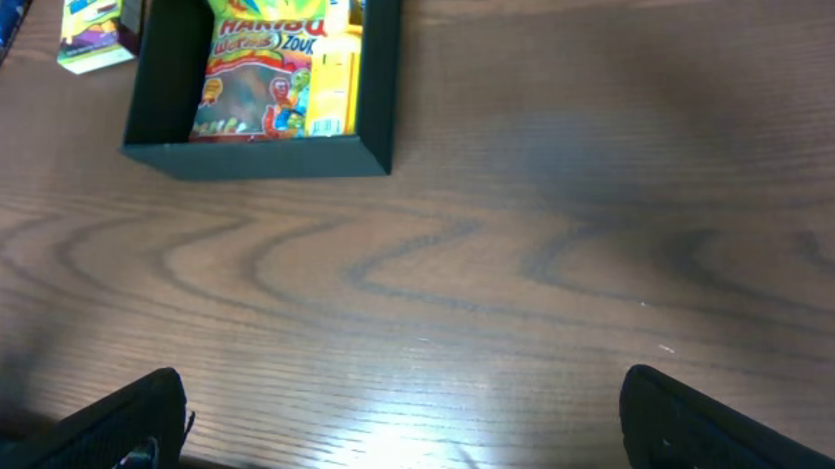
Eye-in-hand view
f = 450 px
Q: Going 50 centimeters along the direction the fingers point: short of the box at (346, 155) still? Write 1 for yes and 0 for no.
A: 0
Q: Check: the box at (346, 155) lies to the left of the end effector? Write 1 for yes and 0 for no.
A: 1
